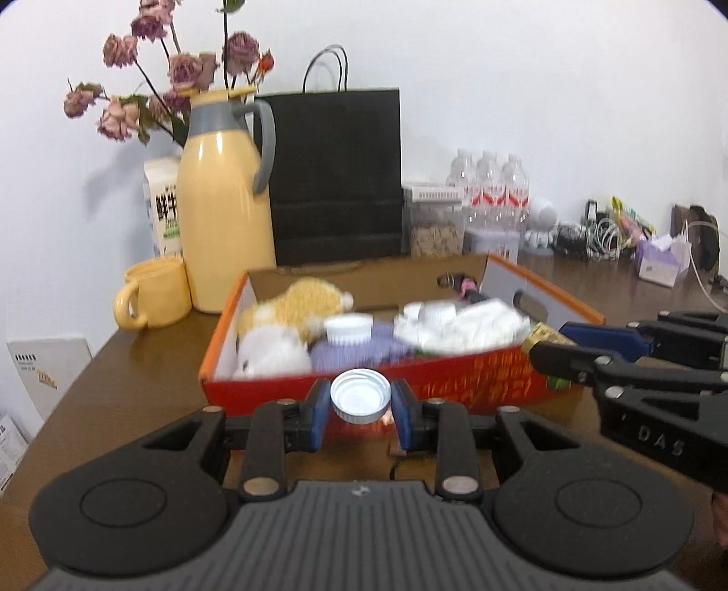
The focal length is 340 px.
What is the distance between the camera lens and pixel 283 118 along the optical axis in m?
0.507

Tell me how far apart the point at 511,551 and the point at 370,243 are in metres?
0.575

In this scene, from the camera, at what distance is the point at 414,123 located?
0.630 metres

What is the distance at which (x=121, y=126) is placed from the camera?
1.164 feet

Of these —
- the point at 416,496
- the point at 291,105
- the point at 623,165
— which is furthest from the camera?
the point at 623,165

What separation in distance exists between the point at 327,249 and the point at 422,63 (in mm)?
447

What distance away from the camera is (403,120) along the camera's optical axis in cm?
62.4

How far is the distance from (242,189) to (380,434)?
34.4 cm

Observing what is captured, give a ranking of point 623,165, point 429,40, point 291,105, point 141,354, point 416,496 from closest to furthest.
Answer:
point 416,496, point 141,354, point 291,105, point 429,40, point 623,165

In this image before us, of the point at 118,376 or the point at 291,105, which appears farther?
the point at 291,105

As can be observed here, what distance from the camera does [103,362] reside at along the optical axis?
0.329 metres

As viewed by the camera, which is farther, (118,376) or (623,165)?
(623,165)

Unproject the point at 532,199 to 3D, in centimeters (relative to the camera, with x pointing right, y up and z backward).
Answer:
(39.9, 24.5, -70.1)

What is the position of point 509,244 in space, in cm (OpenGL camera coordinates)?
(28.9, 11.6, -61.9)

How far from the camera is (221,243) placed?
0.420m

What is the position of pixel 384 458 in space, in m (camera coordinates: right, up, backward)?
(0.015, -0.109, -0.222)

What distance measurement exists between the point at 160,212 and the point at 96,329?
19.29 inches

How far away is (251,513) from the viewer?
0.050 m

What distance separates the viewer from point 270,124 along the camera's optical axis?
1.230ft

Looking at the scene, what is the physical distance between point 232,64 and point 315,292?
393mm

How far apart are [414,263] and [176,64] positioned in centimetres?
45.1

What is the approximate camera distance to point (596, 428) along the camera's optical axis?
0.223 meters

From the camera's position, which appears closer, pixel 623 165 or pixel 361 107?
pixel 361 107
